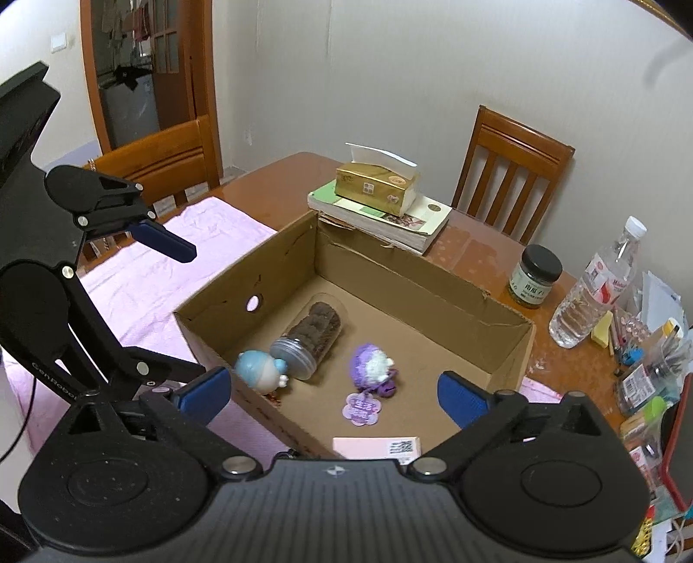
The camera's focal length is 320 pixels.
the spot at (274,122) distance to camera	1.653 meters
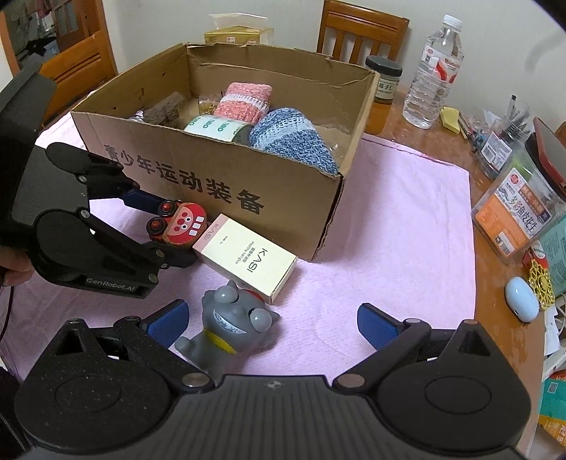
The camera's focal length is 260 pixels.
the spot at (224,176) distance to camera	0.185 meters
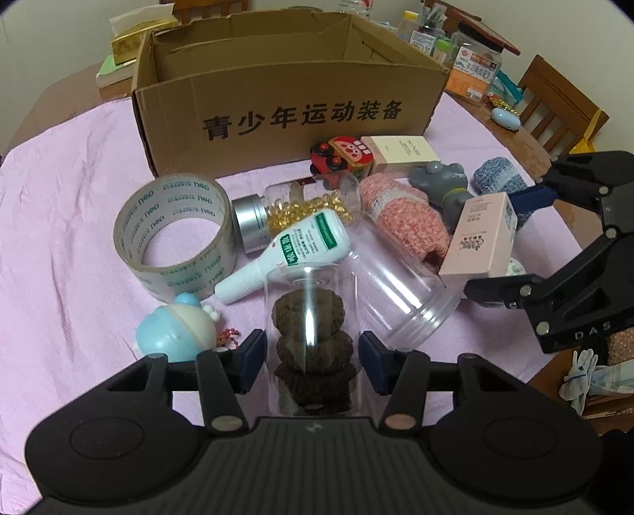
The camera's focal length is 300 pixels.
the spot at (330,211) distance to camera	0.170 meters
